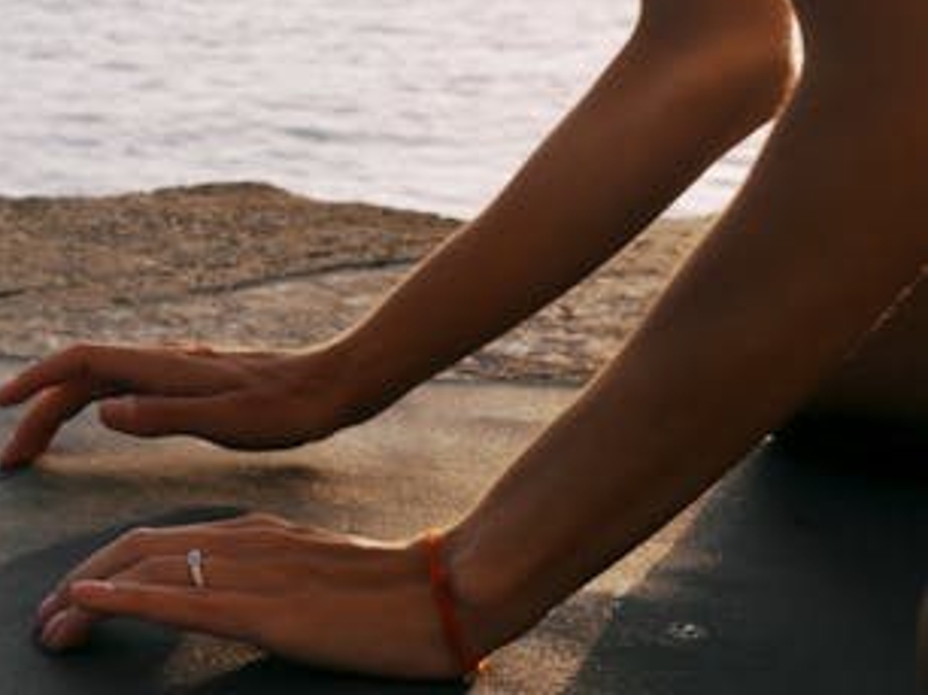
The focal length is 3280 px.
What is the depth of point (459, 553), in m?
1.299
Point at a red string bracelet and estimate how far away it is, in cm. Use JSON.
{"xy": [447, 605], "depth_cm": 130.2}
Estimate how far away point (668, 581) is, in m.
1.435
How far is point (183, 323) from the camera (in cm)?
187.0
